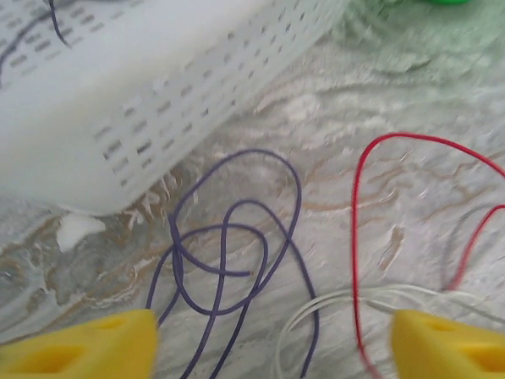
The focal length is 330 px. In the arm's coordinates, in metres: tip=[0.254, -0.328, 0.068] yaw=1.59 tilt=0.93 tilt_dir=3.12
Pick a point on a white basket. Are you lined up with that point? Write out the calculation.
White basket: at (120, 85)
Spot straight below the gripper: (266, 343)
Gap right in the picture ~ -0.031 m
Gap up in the picture ~ 0.036 m
Picture right, in the arm's axes = (cos(yaw), sin(yaw)) = (cos(1.59), sin(1.59)) = (-0.019, 1.000)
Picture up, in the arm's axes = (-sin(yaw), cos(yaw)) = (-1.000, -0.019)
Move = gap right * picture right + gap up * picture up = -0.031 * (-0.019, 1.000) + 0.036 * (-1.000, -0.019) = (-0.035, -0.032) m
Goal = tip + move = (0.254, -0.328) + (-0.035, -0.032) = (0.219, -0.360) m
Distance to move = sqrt((-0.035)**2 + (-0.032)**2) = 0.047 m
Lined up (within 0.02 m)? 0.047 >= 0.02, so no
